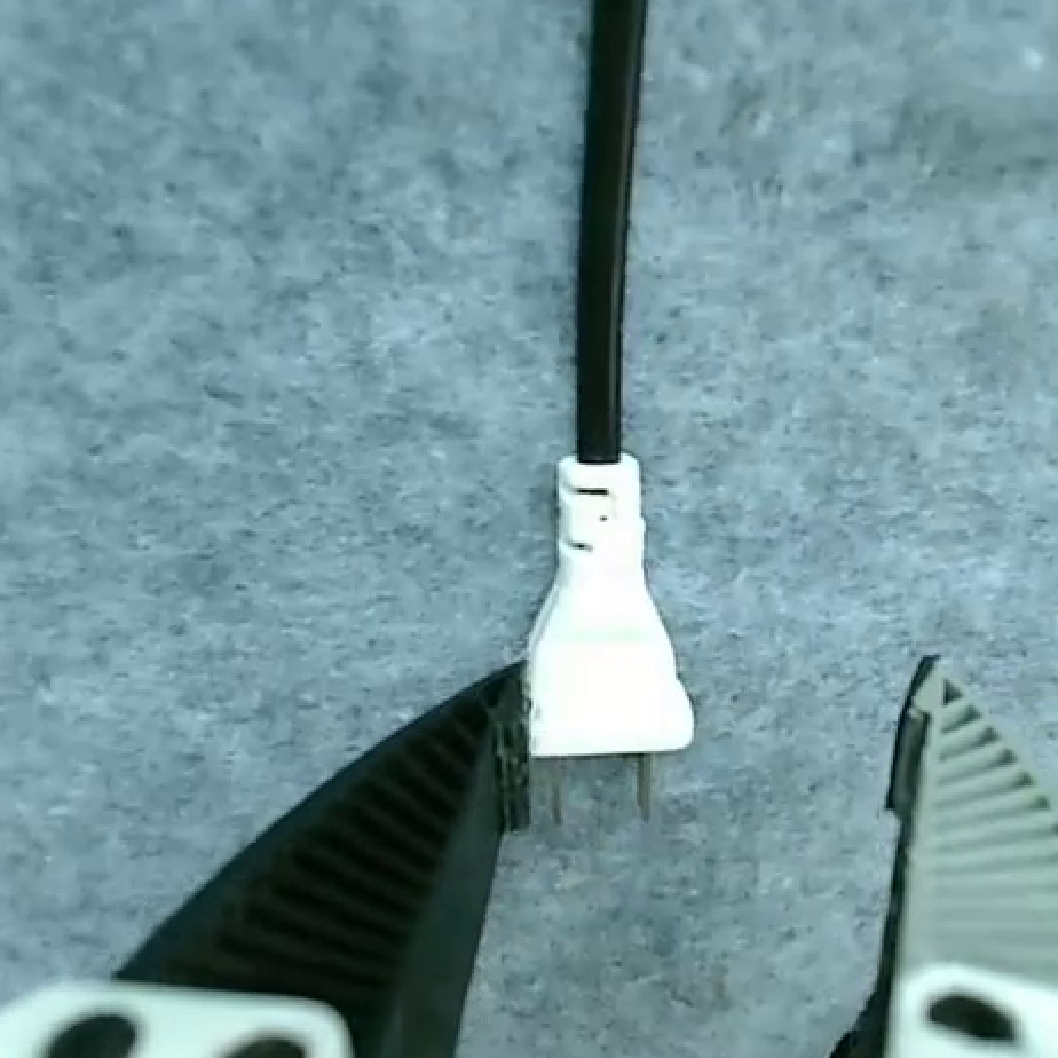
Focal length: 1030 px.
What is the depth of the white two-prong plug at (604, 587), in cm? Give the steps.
Real size ≈ 3.8 cm
Edge pixels: (599, 464), (612, 755)
Size in the image = √((612 − 599)² + (755 − 464)²) = 291 px
Depth = focal length × real size / size in the image = 1030 × 3.8 / 291 = 13.5 cm
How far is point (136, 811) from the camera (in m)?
0.149
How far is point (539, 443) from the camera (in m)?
0.126
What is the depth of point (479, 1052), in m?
0.182
